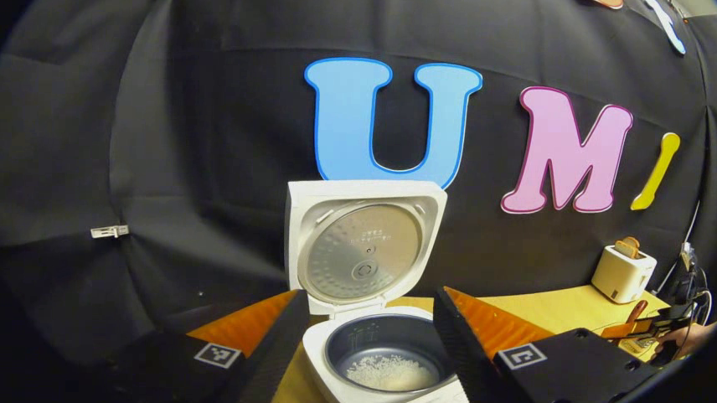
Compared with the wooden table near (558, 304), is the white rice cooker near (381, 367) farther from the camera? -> No.
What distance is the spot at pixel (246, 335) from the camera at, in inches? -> 3.7 in.
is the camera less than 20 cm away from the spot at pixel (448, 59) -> No.
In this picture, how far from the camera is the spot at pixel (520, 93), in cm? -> 41.9 cm.
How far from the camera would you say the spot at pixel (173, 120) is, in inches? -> 20.2 in.
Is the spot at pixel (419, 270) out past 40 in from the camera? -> No.
